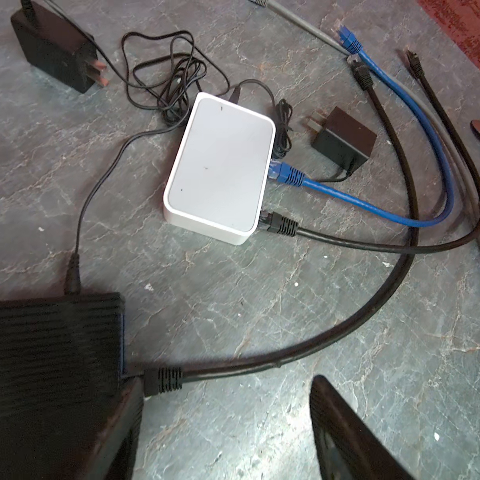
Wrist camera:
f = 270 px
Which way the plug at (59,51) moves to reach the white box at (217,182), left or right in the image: right.
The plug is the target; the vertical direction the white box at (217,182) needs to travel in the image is up.
